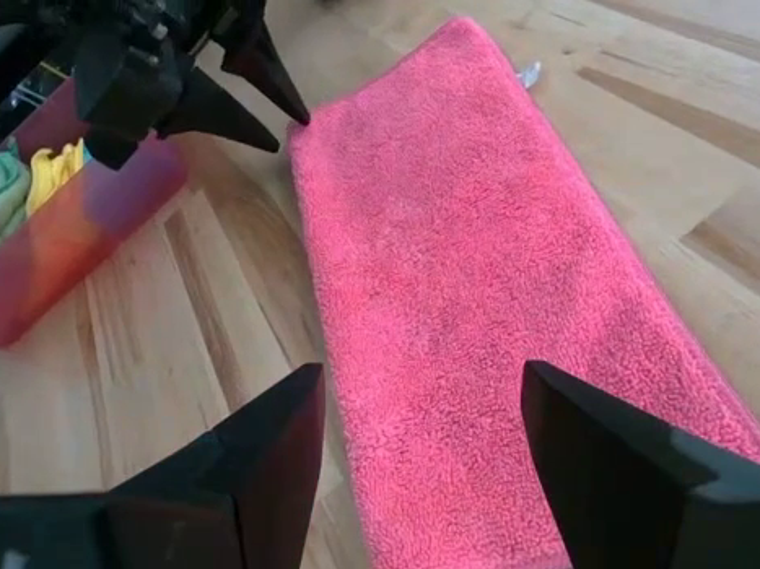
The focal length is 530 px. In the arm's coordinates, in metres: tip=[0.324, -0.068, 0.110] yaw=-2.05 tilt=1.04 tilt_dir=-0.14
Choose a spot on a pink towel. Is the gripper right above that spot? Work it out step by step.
Pink towel: pixel (479, 270)
Where the gripper would land: (565, 501)
Gap right in the picture: about -0.019 m
Gap up in the picture: about 0.108 m
Picture right, in the arm's axes = (cos(yaw), sin(yaw)) = (cos(-2.05), sin(-2.05)) = (-0.461, -0.887)
Picture up, in the arm's axes = (-sin(yaw), cos(yaw)) = (0.887, -0.461)
Move = gap right * picture right + gap up * picture up = -0.019 * (-0.461, -0.887) + 0.108 * (0.887, -0.461) = (0.105, -0.033) m
New position = tip + move = (0.324, -0.068) + (0.105, -0.033) = (0.429, -0.101) m
Distance to move = sqrt(0.105^2 + (-0.033)^2) = 0.110 m
Lined up (within 0.02 m)? 0.110 >= 0.02, so no
